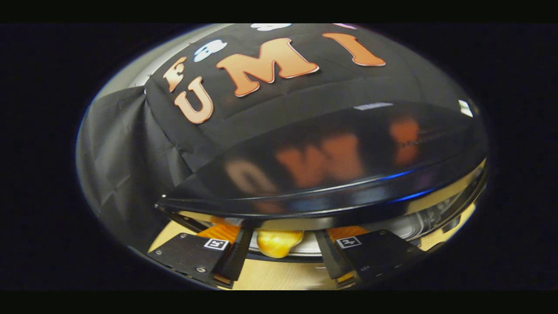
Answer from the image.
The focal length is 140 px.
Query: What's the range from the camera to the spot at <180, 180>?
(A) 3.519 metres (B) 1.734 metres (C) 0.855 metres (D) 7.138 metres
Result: (C)
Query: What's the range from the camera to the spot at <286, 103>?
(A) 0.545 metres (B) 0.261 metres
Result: (A)
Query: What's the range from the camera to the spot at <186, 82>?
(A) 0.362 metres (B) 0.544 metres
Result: (B)
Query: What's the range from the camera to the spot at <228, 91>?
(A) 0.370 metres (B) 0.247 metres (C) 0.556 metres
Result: (C)
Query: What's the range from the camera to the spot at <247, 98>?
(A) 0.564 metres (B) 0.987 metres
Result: (A)
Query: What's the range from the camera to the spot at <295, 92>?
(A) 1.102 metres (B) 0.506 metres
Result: (B)
